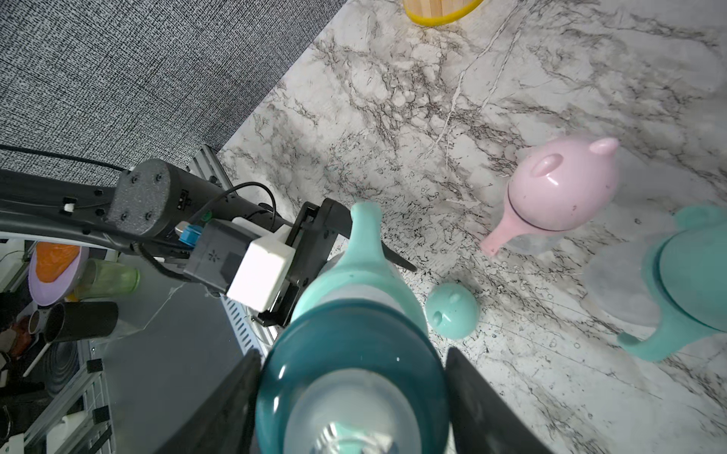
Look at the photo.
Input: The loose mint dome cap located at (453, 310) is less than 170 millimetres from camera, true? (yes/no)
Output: No
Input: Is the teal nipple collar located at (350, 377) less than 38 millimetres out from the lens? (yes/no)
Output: No
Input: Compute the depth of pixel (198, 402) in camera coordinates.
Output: 479 millimetres
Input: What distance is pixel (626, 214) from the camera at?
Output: 310 millimetres
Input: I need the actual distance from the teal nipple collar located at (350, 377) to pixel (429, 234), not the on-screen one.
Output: 338 millimetres
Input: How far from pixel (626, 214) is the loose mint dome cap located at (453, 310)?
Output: 238 millimetres
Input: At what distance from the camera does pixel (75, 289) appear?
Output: 547 millimetres
